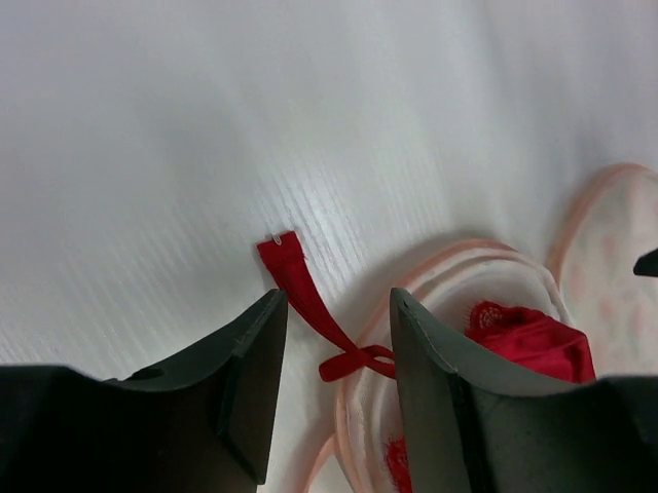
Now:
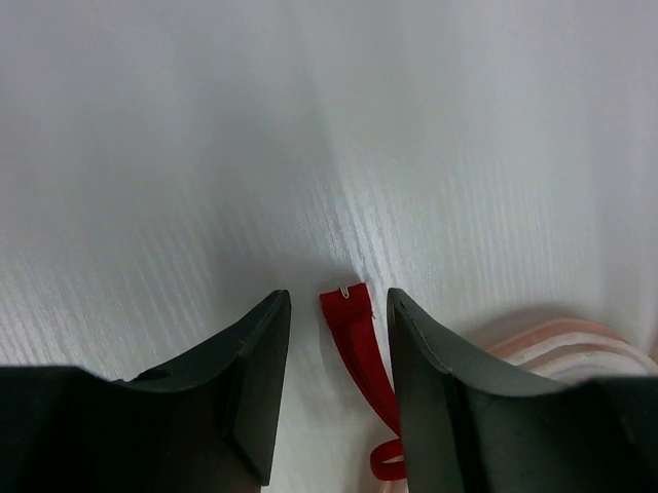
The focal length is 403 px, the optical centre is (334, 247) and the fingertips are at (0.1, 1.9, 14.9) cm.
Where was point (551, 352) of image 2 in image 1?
[456, 266]
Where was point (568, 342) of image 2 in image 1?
[469, 256]
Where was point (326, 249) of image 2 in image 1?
[257, 207]
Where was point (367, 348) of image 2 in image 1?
[303, 283]
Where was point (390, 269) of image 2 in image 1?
[313, 217]
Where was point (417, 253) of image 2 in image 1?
[335, 201]
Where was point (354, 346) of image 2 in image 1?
[292, 283]
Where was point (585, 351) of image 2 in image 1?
[483, 261]
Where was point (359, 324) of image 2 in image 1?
[293, 265]
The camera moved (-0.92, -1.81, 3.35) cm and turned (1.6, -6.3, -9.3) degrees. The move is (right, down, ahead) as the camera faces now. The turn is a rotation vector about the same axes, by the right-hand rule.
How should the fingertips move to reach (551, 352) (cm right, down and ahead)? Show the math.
Match in image 1: (456, 266)
Lens distortion: small
With the camera's turn undone = (456, 266) rotated by (-1.6, 6.3, 9.3) degrees = (501, 302)
Disparity in x = 501 - 551 = -50 px
Pixels from centre = 501 - 334 = 167 px
Depth = (focal length × move right - pixels from centre × move ahead) / disparity = (403 × (-0.92) - 167 × 3.35) / (-50) = (-370.76 - 559.45) / (-50) = -930.21 / (-50) = 18.6 cm
Right of the camera ≈ 10.2 cm
Down from the camera ≈ 4.9 cm
Offset = (right, down, depth) - fingertips = (10.2, 4.9, 18.6) - (0.1, 1.9, 14.9) = (10.1, 3.0, 3.7) cm
Between the fingers? no
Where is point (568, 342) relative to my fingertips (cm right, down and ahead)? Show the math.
Match in image 1: (469, 256)
Lens distortion: small
With the camera's turn undone = (469, 256) rotated by (-1.6, 6.3, 9.3) degrees = (516, 294)
Disparity in x = 516 - 568 = -52 px
Pixels from centre = 516 - 334 = 182 px
Depth = (focal length × move right - pixels from centre × move ahead) / disparity = (403 × (-0.92) - 182 × 3.35) / (-52) = (-370.76 - 609.7) / (-52) = -980.46 / (-52) = 18.9 cm
Right of the camera = (x - centre x) × depth / focal length = (568 - 334) × 18.9 / 403 = 11.0 cm
Down from the camera = (y - centre y) × depth / focal length = (342 - 247) × 18.9 / 403 = 4.5 cm
Offset = (right, down, depth) - fingertips = (11.0, 4.5, 18.9) - (0.1, 1.9, 14.9) = (10.9, 2.6, 4.0) cm
Between the fingers? no
